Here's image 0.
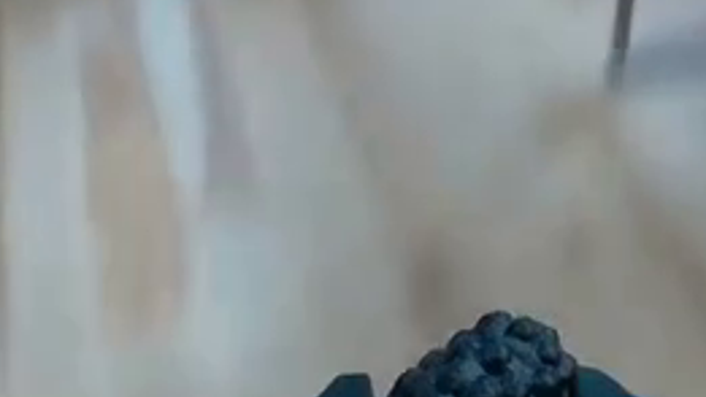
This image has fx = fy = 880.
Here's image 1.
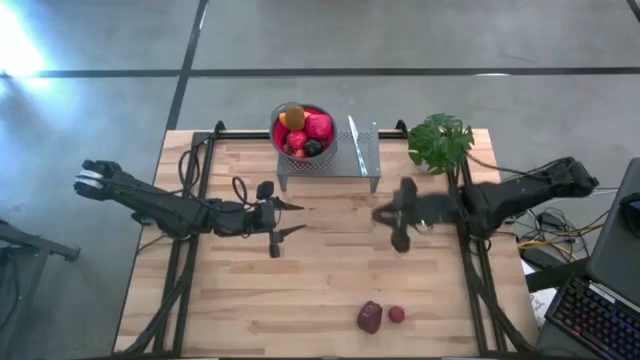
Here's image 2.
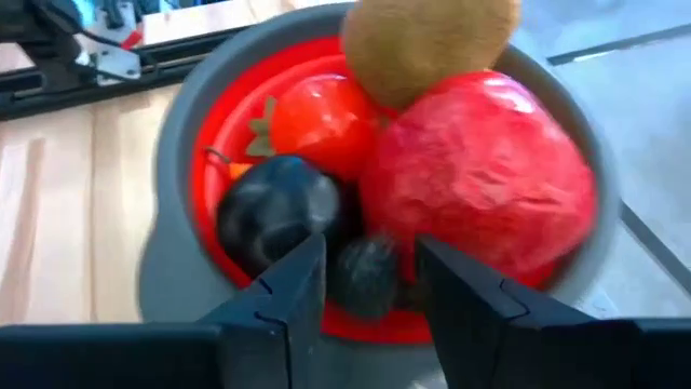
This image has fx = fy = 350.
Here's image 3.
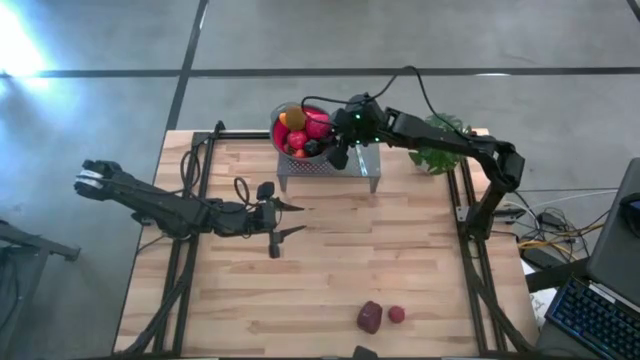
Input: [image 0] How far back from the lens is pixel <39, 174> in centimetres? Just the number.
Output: 47.5
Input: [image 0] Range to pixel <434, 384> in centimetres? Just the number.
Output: 9.9
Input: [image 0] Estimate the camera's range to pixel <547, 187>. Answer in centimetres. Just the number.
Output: 41.5
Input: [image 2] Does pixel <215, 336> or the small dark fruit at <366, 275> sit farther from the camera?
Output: small dark fruit at <366, 275>
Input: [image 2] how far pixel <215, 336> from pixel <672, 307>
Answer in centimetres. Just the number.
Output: 167.6
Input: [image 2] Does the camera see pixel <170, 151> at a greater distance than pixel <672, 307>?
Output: No.
